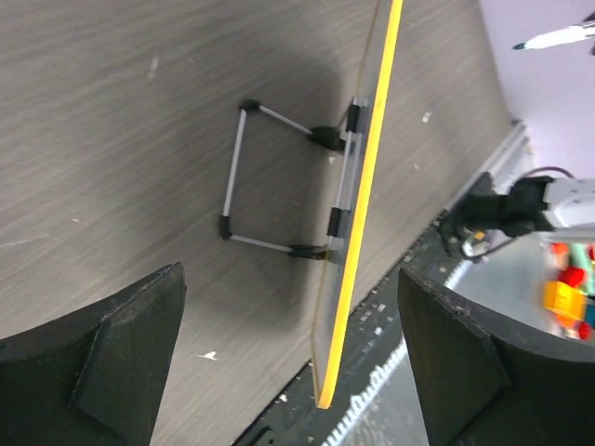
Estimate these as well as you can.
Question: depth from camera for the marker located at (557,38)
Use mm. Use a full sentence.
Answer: The camera sees the marker located at (557,38) at a depth of 247 millimeters.

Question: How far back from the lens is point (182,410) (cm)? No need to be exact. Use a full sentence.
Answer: The camera sees point (182,410) at a depth of 40 centimeters.

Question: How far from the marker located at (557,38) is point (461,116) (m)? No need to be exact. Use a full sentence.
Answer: Going straight from point (461,116) to the marker located at (557,38) covers 0.50 meters.

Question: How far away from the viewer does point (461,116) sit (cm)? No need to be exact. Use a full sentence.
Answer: Point (461,116) is at a depth of 73 centimeters.

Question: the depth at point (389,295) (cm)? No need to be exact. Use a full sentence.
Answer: The depth of point (389,295) is 60 centimeters.

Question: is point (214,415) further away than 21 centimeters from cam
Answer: yes

